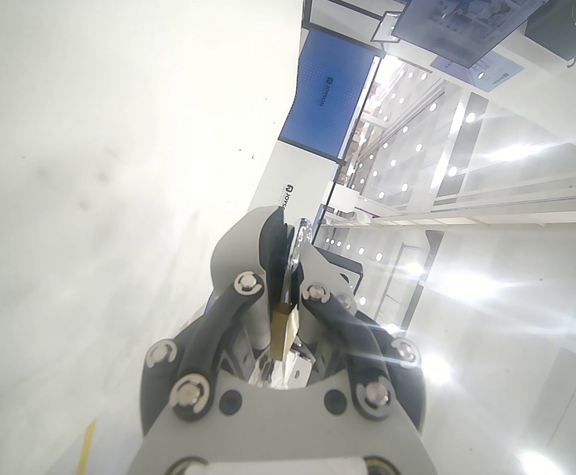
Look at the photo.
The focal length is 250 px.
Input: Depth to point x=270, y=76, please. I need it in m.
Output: ~0.37m
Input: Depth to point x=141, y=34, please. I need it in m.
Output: ~0.12m
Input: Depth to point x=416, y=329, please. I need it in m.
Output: ~5.75m
